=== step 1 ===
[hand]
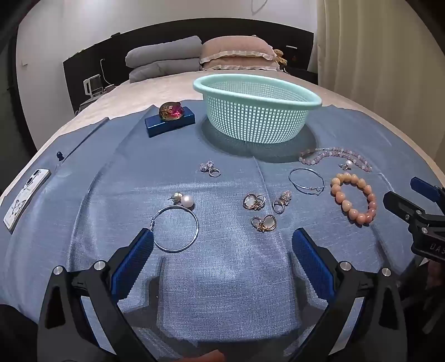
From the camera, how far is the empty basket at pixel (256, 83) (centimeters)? 31.5
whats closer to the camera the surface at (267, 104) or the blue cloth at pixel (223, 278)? blue cloth at pixel (223, 278)
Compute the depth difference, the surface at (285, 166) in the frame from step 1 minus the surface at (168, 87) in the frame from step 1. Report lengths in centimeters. -40.9
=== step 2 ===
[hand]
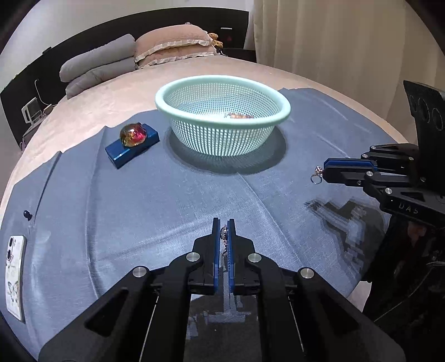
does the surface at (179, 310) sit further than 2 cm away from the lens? Yep.
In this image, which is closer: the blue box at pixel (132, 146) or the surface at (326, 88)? blue box at pixel (132, 146)
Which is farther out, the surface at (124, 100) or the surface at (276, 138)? surface at (124, 100)
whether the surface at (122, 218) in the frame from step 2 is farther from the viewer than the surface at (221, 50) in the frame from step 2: Nope.
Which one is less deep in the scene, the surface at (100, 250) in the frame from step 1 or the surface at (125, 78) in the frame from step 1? surface at (100, 250) in the frame from step 1
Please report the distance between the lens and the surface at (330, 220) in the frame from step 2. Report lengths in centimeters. 17.9
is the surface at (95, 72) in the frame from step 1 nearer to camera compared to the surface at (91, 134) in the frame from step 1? Nope.
